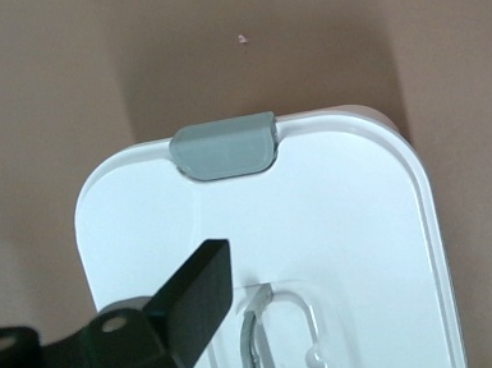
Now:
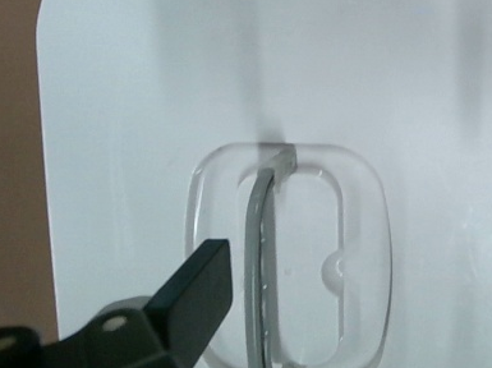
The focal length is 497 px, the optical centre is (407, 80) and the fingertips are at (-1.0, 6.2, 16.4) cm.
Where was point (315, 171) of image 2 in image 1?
[285, 297]
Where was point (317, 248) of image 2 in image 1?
[299, 347]
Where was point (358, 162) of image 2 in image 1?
[313, 285]
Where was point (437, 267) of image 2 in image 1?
[383, 345]
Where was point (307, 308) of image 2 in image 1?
out of view
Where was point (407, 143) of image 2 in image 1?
[342, 269]
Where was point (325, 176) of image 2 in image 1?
[293, 299]
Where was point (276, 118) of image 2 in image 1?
[251, 270]
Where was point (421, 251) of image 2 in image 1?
[369, 336]
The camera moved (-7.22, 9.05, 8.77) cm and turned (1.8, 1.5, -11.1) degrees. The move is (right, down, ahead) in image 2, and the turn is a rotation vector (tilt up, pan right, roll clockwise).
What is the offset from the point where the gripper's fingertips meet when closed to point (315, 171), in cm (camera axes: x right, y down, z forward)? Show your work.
Match in image 1: (285, 297)
Lens distortion: small
Without the rotation = (285, 297) rotated by (-1.8, -1.5, 11.1) degrees = (227, 288)
Disparity in y = 288 - 171 = 117 px
Pixels from centre = 288 - 80 = 208 px
Depth = (focal length · move down - pixels from centre · move ahead) / disparity = (497 · 9.05 - 208 · 8.77) / 117 = (4497.85 - 1824.16) / 117 = 2673.69 / 117 = 22.9 cm
Right of the camera = (x - centre x) · depth / focal length = (315 - 407) · 22.9 / 497 = -4.2 cm
Down from the camera = (y - centre y) · depth / focal length = (171 - 80) · 22.9 / 497 = 4.2 cm
Offset = (right, down, depth) - fingertips = (-4.2, 4.2, 22.9) - (-1.0, 6.2, 16.4) = (-3.2, -2.0, 6.5) cm
If I closed now, would that point be between the fingertips? no
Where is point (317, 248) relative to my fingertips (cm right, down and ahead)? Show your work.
Match in image 1: (299, 347)
Lens distortion: small
Without the rotation = (299, 347) rotated by (-1.8, -1.5, 11.1) degrees = (231, 342)
Disparity in y = 342 - 248 = 94 px
Pixels from centre = 342 - 80 = 262 px
Depth = (focal length · move down - pixels from centre · move ahead) / disparity = (497 · 9.05 - 262 · 8.77) / 94 = (4497.85 - 2297.74) / 94 = 2200.11 / 94 = 23.4 cm
Right of the camera = (x - centre x) · depth / focal length = (317 - 407) · 23.4 / 497 = -4.2 cm
Down from the camera = (y - centre y) · depth / focal length = (248 - 80) · 23.4 / 497 = 7.9 cm
Offset = (right, down, depth) - fingertips = (-4.2, 7.9, 23.4) - (-1.0, 6.2, 16.4) = (-3.2, 1.7, 7.0) cm
If I closed now, would that point be between the fingertips? no
